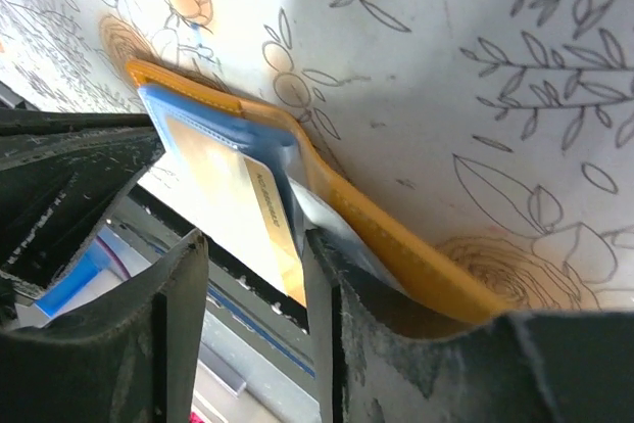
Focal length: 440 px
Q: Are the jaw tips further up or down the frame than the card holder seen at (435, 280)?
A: Up.
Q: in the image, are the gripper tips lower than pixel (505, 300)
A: No.
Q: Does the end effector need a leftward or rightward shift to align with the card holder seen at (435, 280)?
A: Right.
